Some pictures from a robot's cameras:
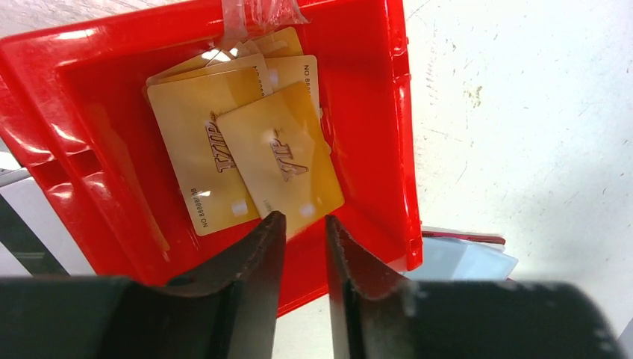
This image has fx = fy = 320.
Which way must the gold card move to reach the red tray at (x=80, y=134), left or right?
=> left
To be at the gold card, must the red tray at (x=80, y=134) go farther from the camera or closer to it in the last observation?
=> farther
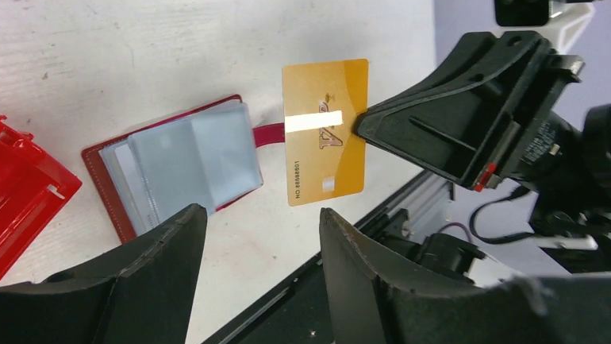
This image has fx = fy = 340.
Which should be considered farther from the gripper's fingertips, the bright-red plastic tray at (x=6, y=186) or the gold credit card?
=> the bright-red plastic tray
